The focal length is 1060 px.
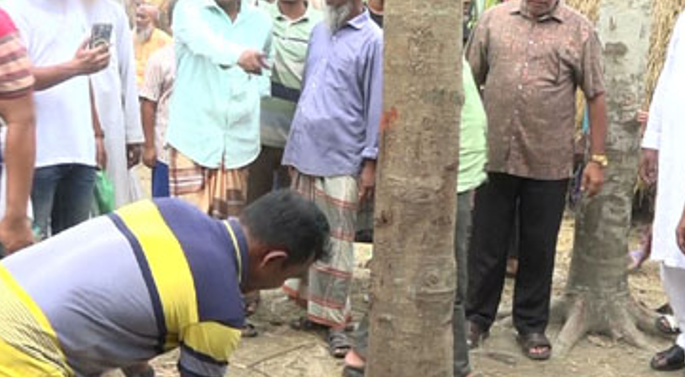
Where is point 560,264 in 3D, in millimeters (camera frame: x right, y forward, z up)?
(1670, 8001, -579)

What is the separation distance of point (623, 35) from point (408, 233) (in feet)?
10.2

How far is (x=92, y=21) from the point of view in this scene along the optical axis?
5406mm

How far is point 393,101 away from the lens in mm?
3282

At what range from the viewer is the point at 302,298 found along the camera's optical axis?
616cm

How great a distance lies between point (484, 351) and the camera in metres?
5.80

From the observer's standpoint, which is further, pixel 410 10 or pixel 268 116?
pixel 268 116

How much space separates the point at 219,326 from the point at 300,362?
303 cm

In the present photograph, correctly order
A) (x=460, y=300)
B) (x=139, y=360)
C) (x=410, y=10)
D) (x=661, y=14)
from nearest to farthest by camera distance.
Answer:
(x=139, y=360)
(x=410, y=10)
(x=460, y=300)
(x=661, y=14)

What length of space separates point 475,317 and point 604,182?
106 centimetres

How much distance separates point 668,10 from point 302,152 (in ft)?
13.6

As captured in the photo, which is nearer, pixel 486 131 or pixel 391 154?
pixel 391 154

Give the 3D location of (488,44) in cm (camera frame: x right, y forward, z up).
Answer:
(77, 559, 76)

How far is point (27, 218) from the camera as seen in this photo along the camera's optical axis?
380 cm

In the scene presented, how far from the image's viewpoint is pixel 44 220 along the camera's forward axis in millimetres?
5255

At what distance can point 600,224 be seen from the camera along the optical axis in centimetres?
598

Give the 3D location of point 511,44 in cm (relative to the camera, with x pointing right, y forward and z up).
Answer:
(88, 548, 75)

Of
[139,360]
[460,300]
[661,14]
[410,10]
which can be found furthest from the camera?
[661,14]

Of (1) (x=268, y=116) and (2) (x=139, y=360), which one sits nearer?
(2) (x=139, y=360)

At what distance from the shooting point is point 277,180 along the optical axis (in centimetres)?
637

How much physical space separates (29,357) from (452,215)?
1.35m

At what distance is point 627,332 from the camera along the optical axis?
6.00 meters

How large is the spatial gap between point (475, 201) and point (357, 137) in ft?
2.43
